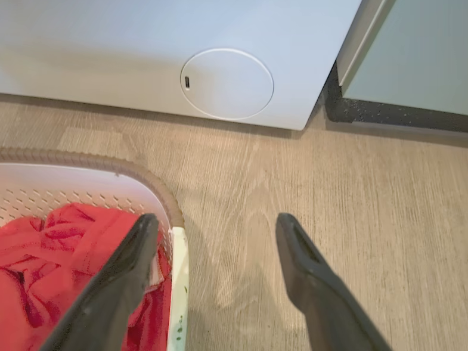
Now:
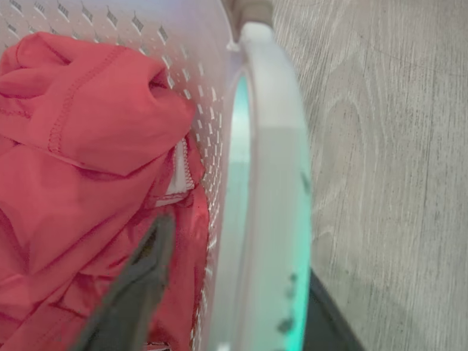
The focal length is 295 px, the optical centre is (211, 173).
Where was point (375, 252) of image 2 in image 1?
[286, 312]
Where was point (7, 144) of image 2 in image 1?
[52, 266]
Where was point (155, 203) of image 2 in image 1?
[140, 293]
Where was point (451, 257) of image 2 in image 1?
hidden
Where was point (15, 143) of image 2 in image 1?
[57, 265]
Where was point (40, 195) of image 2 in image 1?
[74, 294]
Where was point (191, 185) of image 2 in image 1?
[162, 279]
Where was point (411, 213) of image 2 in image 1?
hidden
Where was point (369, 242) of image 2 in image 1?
[282, 305]
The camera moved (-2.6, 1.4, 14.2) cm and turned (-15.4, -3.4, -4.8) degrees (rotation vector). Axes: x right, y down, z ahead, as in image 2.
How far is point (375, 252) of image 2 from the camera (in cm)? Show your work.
In image 1: (286, 312)
Lens distortion: small
Corrected for the turn = (286, 312) rotated by (15.4, 3.4, 4.8) degrees = (290, 231)
Parallax in x = 290 - 375 = -85 px
Pixels from centre = 290 - 211 = 79 px
Depth = (focal length × move right - pixels from centre × move ahead) / parallax = (295 × (-2.6) - 79 × 14.2) / (-85) = (-767 - 1121.8) / (-85) = -1888.8 / (-85) = 22.2 cm
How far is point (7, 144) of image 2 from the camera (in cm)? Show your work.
In image 1: (52, 266)
Lens distortion: small
Corrected for the turn = (52, 266) rotated by (15.4, 3.4, 4.8) degrees = (76, 171)
Parallax in x = 76 - 7 = 69 px
Pixels from centre = 76 - 211 = -135 px
Depth = (focal length × move right - pixels from centre × move ahead) / parallax = (295 × (-2.6) - (-135) × 14.2) / 69 = (-767 - (-1917)) / 69 = 1150 / 69 = 16.7 cm
